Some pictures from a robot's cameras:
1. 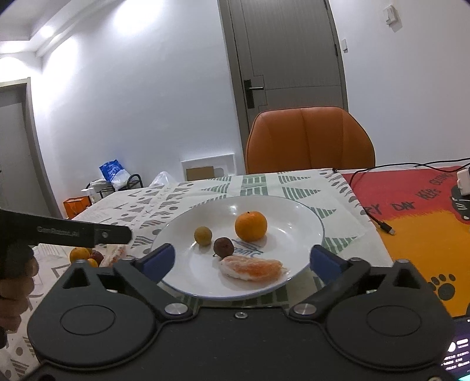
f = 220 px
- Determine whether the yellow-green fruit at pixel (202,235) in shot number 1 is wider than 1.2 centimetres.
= Yes.
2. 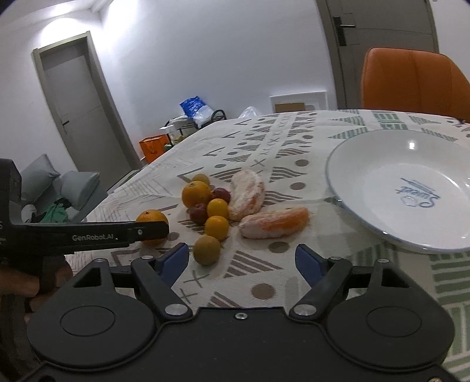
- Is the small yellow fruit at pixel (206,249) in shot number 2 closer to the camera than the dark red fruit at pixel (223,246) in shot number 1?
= Yes.
